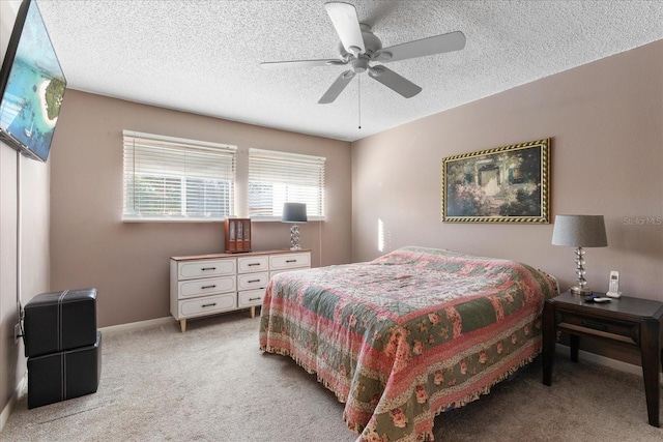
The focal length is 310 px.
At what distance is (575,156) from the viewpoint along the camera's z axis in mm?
2736

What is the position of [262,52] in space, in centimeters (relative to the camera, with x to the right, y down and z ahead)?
(-55, -135, 245)

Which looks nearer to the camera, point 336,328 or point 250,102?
point 336,328

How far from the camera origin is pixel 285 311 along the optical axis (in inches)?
102

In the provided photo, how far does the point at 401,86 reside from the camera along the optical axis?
227 cm

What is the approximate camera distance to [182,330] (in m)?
3.38

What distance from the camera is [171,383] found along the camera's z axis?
2322 millimetres

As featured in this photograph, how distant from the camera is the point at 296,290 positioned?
8.18 feet

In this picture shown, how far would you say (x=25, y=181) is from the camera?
2.27 m

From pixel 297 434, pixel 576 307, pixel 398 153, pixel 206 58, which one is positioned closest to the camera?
pixel 297 434

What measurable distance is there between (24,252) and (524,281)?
383 centimetres

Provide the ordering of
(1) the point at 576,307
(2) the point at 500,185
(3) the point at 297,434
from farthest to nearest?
(2) the point at 500,185
(1) the point at 576,307
(3) the point at 297,434

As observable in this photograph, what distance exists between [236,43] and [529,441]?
322 cm

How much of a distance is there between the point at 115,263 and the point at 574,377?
445cm

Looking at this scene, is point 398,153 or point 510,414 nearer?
point 510,414

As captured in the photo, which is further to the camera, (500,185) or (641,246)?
(500,185)

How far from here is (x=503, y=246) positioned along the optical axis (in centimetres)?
324

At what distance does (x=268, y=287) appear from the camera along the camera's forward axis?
283 centimetres

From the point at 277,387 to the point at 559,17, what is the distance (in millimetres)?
3218

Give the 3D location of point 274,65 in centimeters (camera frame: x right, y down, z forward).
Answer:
(-39, -105, 206)

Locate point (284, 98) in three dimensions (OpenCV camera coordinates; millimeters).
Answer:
(-522, -1354, 3398)

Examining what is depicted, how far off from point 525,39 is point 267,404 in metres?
3.20

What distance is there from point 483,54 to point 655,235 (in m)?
1.92
